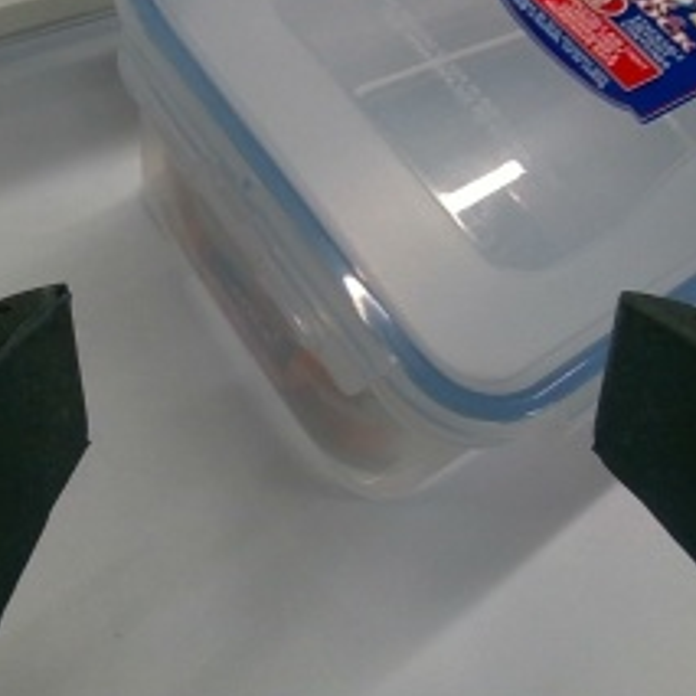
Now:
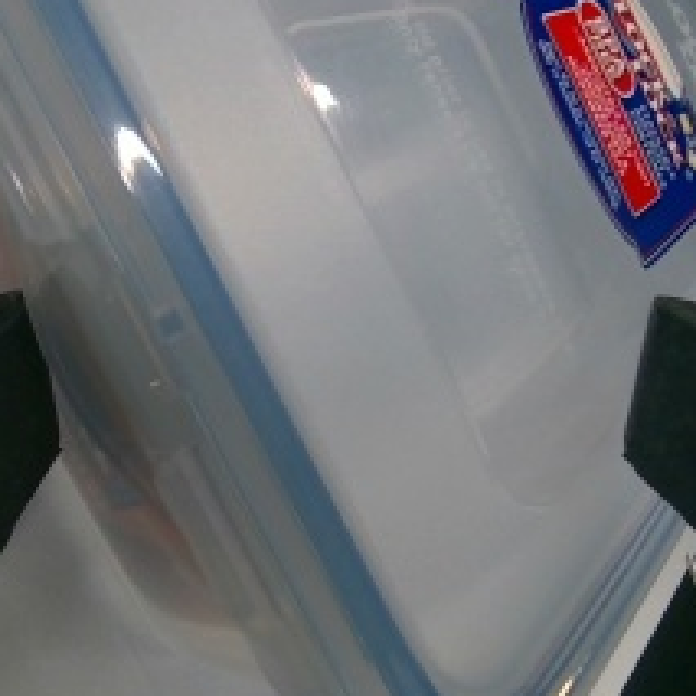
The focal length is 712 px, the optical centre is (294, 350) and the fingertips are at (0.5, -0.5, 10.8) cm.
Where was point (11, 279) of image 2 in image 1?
[203, 240]
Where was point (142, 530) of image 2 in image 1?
[298, 378]
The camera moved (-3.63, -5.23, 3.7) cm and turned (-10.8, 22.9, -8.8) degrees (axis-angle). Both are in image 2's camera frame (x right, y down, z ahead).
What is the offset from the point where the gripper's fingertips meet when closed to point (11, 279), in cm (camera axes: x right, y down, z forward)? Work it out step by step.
Same point in image 1: (203, 240)
Lens distortion: small
Corrected for the turn = (203, 240) rotated by (10.8, -22.9, 8.8) degrees = (-100, 27)
Shift in y = 27 − 279 = -252 px
Pixels from centre = 27 − 350 = -323 px
Depth = (focal length × move down − pixels from centre × move ahead) / shift = (712 × (-5.23) − (-323) × 3.7) / (-252) = (-3723.76 − (-1195.1)) / (-252) = -2528.66 / (-252) = 10.0 cm
Right of the camera = (x − centre x) × depth / focal length = (11 − 294) × 10.0 / 712 = -4.0 cm
Down from the camera = (y − centre y) × depth / focal length = (279 − 350) × 10.0 / 712 = -1.0 cm
From the fingertips = (right, down, depth) − fingertips = (-4.0, -1.0, 10.0) − (0.5, -0.5, 10.8) = (-4.5, -0.5, -0.8) cm
Would the fingertips close on that exact spot? maybe
